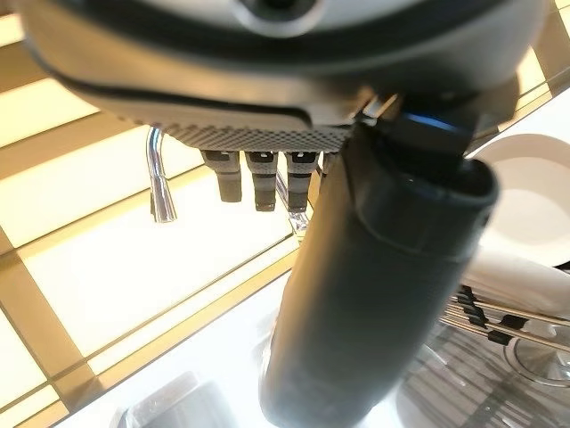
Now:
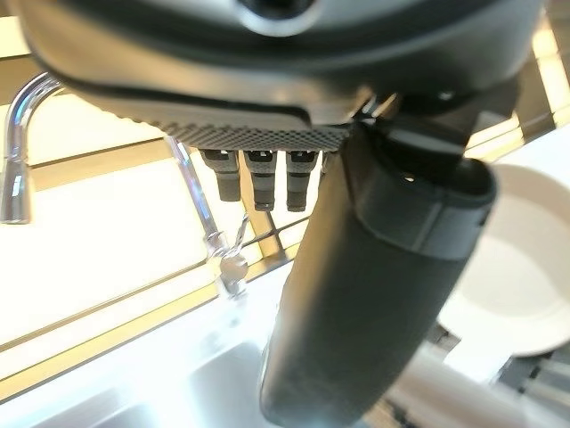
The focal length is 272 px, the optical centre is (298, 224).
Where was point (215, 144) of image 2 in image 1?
on the gripper
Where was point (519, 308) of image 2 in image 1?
[549, 236]
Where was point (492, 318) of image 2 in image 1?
[529, 247]
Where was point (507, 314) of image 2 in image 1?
[540, 242]
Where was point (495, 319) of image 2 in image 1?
[531, 247]
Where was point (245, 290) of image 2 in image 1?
hidden
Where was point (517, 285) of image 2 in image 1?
[547, 220]
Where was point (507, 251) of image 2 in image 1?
[537, 196]
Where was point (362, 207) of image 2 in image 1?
on the gripper
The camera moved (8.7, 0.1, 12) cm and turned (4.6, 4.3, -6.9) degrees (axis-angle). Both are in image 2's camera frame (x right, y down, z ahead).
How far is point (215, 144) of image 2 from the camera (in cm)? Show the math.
Same point in image 1: it moves with the camera, so can't triangulate
Depth ≈ 8.2 cm
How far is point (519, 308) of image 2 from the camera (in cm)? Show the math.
Same point in image 1: (549, 236)
Lens distortion: small
Corrected for the turn = (549, 236) rotated by (-4.6, -4.3, 6.9) degrees = (512, 284)
Disparity in y = 284 − 308 = -24 px
Pixels from centre = 284 − 224 = 60 px
Depth = (focal length × move down − pixels from centre × move ahead) / disparity = (272 × 0.1 − 60 × 12) / (-24) = (27.2 − 720) / (-24) = -692.8 / (-24) = 28.9 cm
